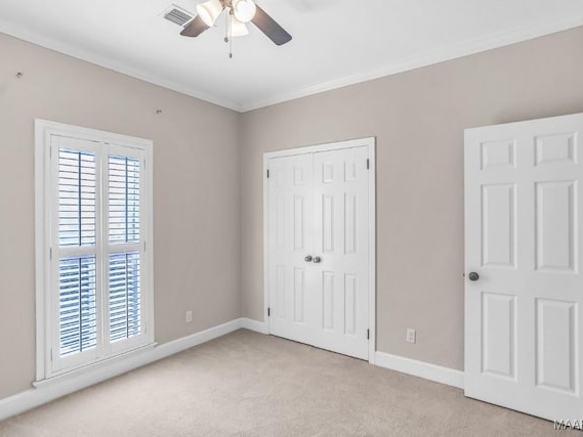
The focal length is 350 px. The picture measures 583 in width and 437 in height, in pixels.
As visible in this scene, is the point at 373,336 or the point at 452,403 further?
the point at 373,336

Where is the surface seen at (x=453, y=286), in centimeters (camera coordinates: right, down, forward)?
(133, 55, 284)

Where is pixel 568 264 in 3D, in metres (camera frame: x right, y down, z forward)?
(1.81, 0.30, 2.27)

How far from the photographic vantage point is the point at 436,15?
2.37 m

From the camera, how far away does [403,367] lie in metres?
3.08

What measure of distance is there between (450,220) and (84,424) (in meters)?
3.07

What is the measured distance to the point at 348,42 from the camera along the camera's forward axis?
8.98 feet

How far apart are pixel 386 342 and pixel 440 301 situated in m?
0.64

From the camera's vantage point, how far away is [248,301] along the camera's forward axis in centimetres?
426

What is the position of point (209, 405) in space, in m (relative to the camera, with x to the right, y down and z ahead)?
(-0.60, 1.38, 2.55)

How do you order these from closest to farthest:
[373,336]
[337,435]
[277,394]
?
[337,435] < [277,394] < [373,336]

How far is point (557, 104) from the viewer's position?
2433mm

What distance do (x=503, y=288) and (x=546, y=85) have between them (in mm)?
1481

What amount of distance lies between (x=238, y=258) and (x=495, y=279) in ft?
9.11

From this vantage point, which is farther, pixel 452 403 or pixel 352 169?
pixel 352 169

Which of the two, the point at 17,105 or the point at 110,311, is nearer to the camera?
the point at 17,105

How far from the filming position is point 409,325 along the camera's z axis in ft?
10.0

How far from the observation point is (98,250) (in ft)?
9.47

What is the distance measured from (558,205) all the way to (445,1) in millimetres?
1521

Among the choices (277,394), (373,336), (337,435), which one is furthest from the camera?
(373,336)

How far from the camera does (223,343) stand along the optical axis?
3778 mm

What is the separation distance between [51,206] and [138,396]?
1.60 meters

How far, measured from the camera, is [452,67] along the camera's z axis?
284 centimetres
